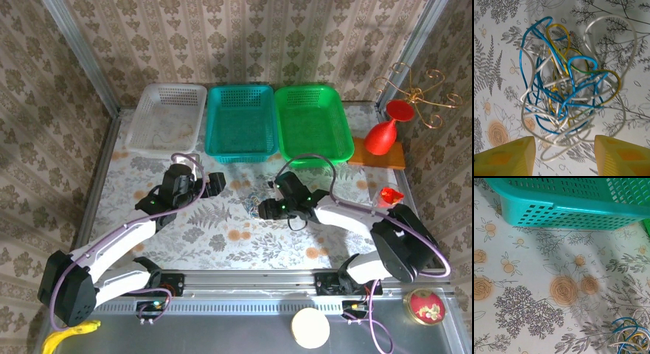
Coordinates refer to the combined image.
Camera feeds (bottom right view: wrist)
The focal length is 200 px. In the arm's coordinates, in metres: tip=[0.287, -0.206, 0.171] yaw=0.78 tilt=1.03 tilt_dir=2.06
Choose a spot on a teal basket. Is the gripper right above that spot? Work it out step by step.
Teal basket: at (582, 207)
Spot straight below the gripper: (509, 351)
Gap right in the image ≈ 0.034 m
Gap up in the image ≈ 0.123 m
Image right, in the arm's axes = (cos(yaw), sin(yaw)) = (cos(0.78), sin(0.78)) = (0.711, 0.703)
Image up, in the arm's axes = (-sin(yaw), cos(yaw)) = (-0.703, 0.711)
Move = gap right × image right + gap up × image up = 0.034 × (0.711, 0.703) + 0.123 × (-0.703, 0.711) = (-0.062, 0.111) m
Target = tip + move = (0.287, -0.206) + (-0.062, 0.111) = (0.225, -0.095) m
Distance to move = √((-0.062)² + 0.111²) = 0.127 m
Lined up (within 0.02 m)? 0.127 ≥ 0.02, so no
